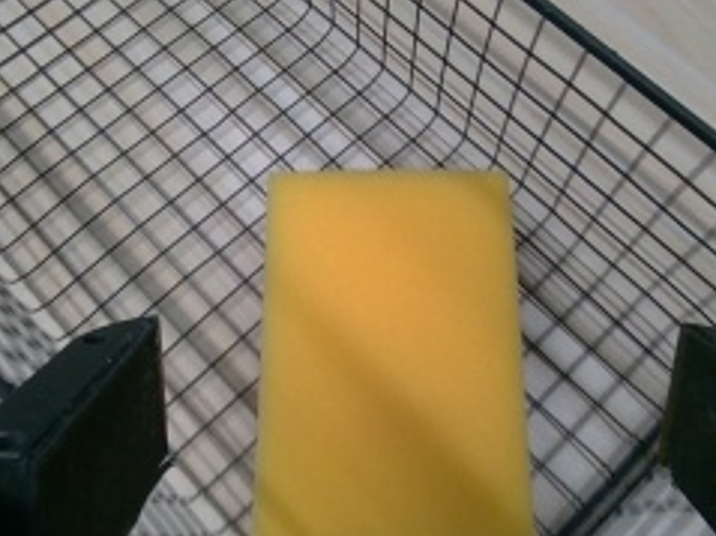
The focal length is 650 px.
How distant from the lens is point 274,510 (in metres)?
0.152

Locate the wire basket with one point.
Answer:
[675, 112]

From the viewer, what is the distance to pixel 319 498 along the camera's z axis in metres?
0.154

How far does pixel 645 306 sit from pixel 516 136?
7.3 cm

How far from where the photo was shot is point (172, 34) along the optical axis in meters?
0.249

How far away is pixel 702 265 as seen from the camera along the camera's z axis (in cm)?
21.5

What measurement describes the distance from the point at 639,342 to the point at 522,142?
0.260 ft

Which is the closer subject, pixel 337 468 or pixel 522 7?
pixel 337 468

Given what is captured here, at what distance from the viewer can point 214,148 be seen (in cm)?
23.0

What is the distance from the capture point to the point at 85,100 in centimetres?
23.8

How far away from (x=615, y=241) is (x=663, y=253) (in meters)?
0.016

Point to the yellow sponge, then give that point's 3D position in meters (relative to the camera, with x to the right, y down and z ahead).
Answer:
(390,366), at (0.008, 0.026, 0.167)

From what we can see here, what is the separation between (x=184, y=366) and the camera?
20.0 centimetres

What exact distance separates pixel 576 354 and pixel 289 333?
94 mm

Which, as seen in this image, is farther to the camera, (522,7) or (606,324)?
(522,7)

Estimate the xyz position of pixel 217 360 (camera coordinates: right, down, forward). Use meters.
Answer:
(-0.044, 0.029, 0.201)

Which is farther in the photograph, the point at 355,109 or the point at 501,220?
the point at 355,109

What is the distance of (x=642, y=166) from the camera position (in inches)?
8.97

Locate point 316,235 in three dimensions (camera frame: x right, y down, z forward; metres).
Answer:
(-0.012, -0.009, 0.182)
